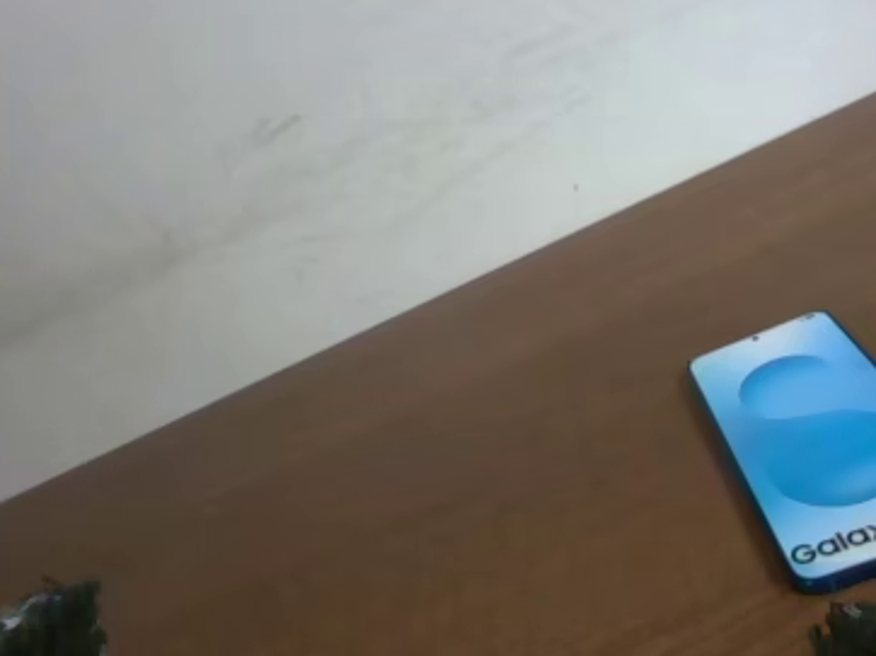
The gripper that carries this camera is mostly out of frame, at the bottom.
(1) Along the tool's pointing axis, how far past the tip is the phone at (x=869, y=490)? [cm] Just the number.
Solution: 17.6
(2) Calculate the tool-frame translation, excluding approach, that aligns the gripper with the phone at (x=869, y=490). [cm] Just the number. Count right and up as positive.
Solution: 15.0, -10.4
